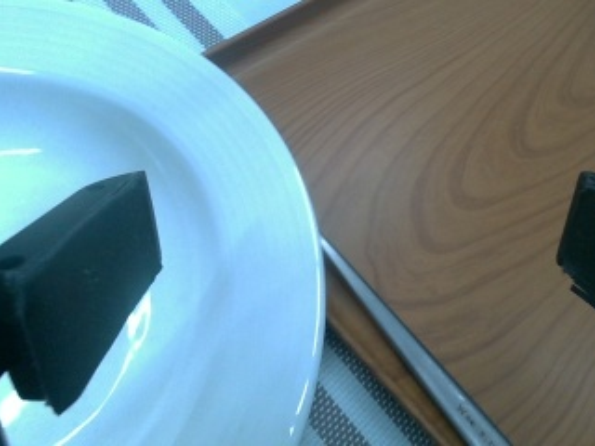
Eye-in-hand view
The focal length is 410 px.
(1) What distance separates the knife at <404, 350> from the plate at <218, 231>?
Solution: Just about 7.7 centimetres.
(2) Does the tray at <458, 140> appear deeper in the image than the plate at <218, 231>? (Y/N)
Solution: Y
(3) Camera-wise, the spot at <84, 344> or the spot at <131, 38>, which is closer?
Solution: That would be the spot at <84, 344>.
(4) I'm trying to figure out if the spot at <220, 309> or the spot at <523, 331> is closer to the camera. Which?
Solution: The closer one is the spot at <220, 309>.
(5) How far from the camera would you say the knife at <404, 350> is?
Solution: Estimated at 14.2 centimetres.
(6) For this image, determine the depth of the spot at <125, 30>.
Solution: 15.3 centimetres.
